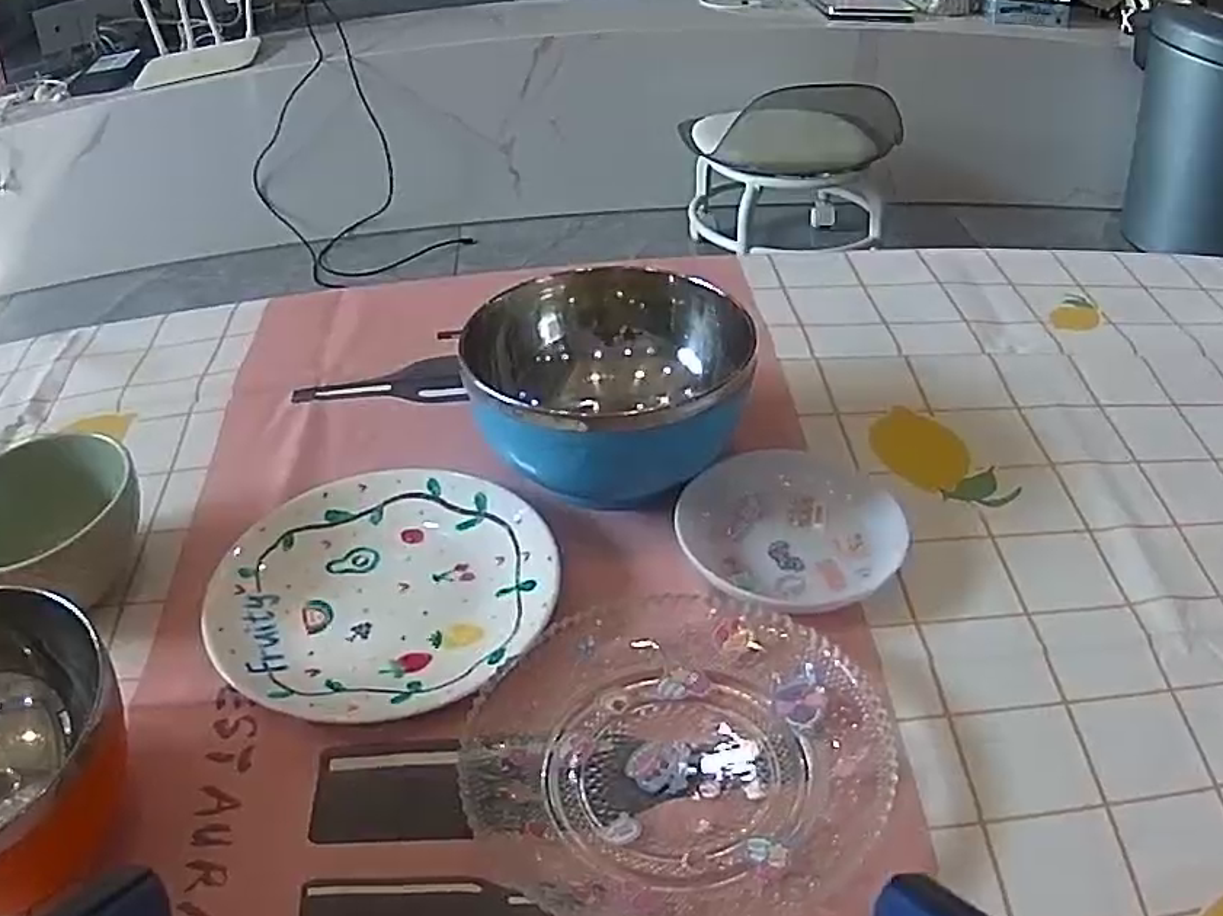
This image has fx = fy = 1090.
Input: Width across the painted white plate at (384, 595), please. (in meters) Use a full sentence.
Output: For the painted white plate at (384, 595), the width is 0.146 meters.
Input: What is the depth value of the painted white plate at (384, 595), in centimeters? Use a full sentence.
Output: Along the camera's viewing axis, the painted white plate at (384, 595) is 44.0 centimeters out.
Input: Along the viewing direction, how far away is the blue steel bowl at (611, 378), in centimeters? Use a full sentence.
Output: Relative to the camera, the blue steel bowl at (611, 378) sits at a depth of 47.5 centimeters.
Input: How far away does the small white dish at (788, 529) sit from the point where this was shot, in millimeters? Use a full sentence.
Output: The camera is separated from the small white dish at (788, 529) by 448 millimeters.
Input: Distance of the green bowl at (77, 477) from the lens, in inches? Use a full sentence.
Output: The depth of the green bowl at (77, 477) is 18.7 inches.
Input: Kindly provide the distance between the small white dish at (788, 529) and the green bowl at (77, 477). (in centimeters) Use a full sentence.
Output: The distance separating the small white dish at (788, 529) and the green bowl at (77, 477) is roughly 32.1 centimeters.
